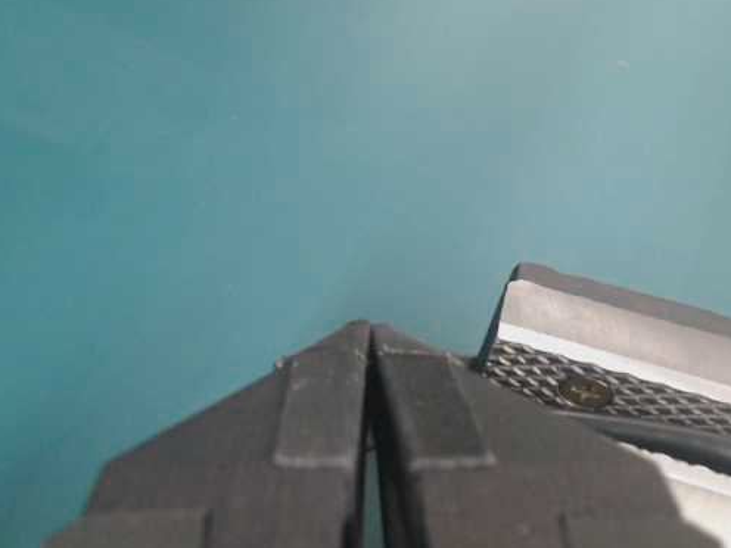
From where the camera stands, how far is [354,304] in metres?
0.250

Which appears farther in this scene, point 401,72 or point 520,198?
point 401,72

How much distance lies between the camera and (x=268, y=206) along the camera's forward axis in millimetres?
268

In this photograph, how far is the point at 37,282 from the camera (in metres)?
0.241

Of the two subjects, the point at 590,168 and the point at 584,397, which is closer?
the point at 584,397

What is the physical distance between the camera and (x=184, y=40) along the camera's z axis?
30.8 centimetres

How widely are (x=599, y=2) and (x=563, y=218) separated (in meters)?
0.115

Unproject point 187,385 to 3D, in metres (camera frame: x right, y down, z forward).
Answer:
(-0.043, 0.027, 0.227)

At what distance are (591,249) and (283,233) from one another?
8.9 cm

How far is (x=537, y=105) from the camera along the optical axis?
31.2cm

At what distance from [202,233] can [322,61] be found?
0.085m

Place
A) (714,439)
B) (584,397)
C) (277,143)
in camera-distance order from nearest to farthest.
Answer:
(714,439) < (584,397) < (277,143)

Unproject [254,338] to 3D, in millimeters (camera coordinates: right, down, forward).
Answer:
(-28, 16, 238)

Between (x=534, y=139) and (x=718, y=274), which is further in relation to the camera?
(x=534, y=139)

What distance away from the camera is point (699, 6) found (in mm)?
360

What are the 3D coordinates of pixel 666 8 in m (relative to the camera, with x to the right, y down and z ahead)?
(0.113, -0.100, 0.357)

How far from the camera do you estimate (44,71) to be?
0.290 m

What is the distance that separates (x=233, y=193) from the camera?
0.884ft

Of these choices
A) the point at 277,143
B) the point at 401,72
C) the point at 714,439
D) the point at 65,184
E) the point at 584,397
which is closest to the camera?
the point at 714,439

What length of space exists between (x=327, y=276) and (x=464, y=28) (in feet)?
0.409

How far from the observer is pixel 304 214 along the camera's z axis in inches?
10.55

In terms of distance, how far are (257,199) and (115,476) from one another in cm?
20.4

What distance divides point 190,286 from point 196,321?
1.2 centimetres
